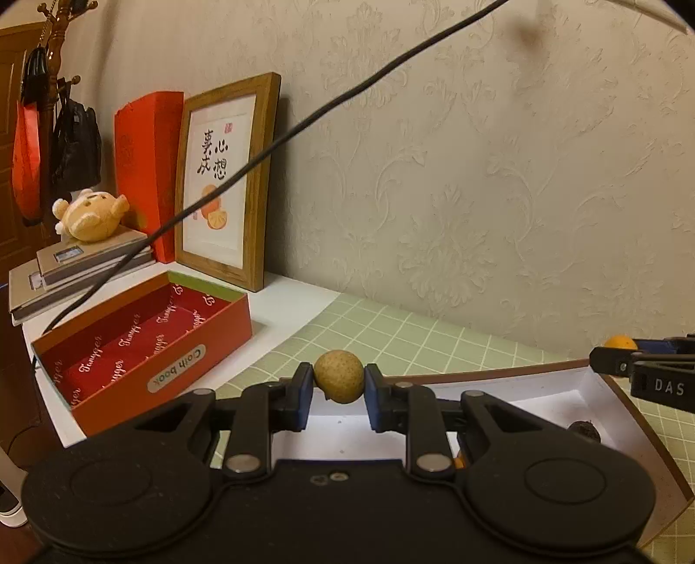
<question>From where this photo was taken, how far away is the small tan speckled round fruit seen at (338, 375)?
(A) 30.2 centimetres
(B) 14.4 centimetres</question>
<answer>B</answer>
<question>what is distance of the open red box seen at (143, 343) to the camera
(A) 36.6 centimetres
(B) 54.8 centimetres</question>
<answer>A</answer>
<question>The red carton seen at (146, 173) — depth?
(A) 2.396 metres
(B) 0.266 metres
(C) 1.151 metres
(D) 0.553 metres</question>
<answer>D</answer>
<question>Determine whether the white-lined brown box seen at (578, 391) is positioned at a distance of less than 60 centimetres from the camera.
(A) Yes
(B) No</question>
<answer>A</answer>
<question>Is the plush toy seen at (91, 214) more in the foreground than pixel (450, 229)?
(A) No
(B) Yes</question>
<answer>A</answer>
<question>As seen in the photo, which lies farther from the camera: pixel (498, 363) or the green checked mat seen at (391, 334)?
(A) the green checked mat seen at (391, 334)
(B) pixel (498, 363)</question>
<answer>A</answer>
